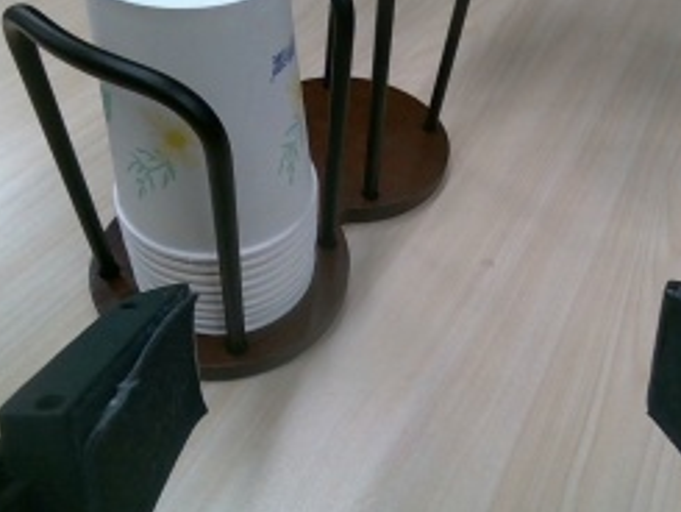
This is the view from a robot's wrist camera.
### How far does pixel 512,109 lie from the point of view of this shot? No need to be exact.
14 inches

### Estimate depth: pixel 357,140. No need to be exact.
12 inches

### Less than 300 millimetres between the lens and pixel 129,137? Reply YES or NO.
YES

